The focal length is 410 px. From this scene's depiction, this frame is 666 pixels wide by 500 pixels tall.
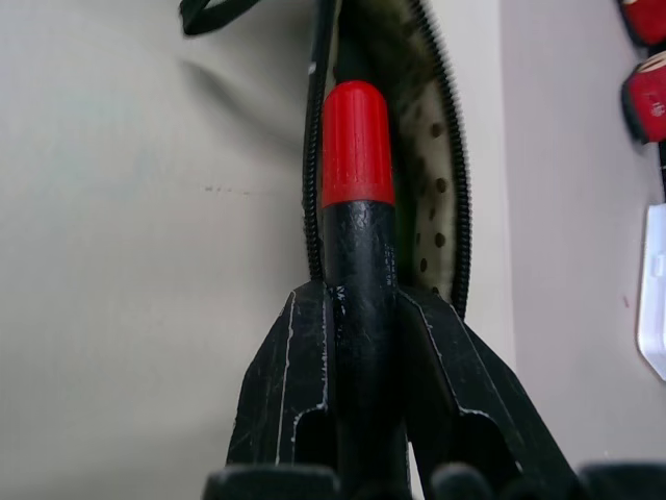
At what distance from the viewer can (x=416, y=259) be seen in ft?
0.428

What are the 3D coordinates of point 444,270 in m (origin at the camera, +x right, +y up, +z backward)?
(0.034, -0.006, -0.121)

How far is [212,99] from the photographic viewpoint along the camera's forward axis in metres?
0.169

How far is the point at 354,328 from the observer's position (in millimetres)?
84

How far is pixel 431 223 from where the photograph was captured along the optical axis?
130 millimetres

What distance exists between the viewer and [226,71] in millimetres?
173

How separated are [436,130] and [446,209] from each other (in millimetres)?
26

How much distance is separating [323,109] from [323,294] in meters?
0.055

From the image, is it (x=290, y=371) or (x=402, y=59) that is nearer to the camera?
(x=290, y=371)

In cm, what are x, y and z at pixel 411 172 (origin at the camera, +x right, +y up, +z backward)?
(2.8, 2.6, -13.6)

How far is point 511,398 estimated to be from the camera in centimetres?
6.1

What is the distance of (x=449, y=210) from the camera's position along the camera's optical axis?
127mm

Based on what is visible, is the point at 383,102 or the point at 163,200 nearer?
the point at 383,102

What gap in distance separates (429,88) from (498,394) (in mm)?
100

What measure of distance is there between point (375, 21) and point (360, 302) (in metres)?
0.086

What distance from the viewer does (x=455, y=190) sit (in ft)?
0.413

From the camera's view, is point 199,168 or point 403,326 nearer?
point 403,326

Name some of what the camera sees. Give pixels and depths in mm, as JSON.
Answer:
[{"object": "red marker", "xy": [356, 168], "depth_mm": 99}]
